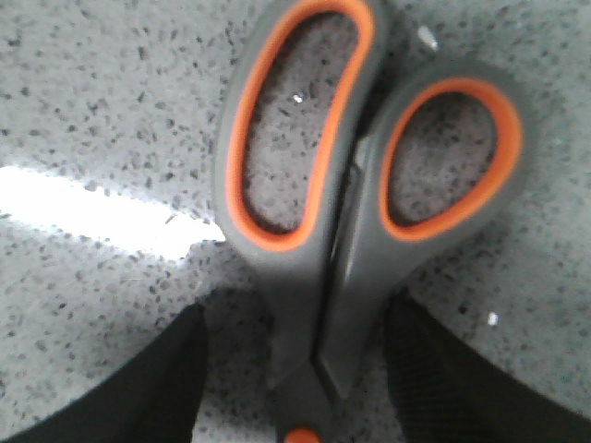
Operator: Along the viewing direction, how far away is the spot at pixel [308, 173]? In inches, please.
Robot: The spot at pixel [308, 173] sits about 4.9in away.
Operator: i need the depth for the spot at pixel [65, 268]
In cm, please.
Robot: I'd say 12.4cm.
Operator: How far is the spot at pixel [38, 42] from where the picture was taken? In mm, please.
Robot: Approximately 119mm.
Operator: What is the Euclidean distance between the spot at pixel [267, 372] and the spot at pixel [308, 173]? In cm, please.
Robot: About 5.6cm.
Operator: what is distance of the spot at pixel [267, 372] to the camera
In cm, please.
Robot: Estimated at 12.5cm.
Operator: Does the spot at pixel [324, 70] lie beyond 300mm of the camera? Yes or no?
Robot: no
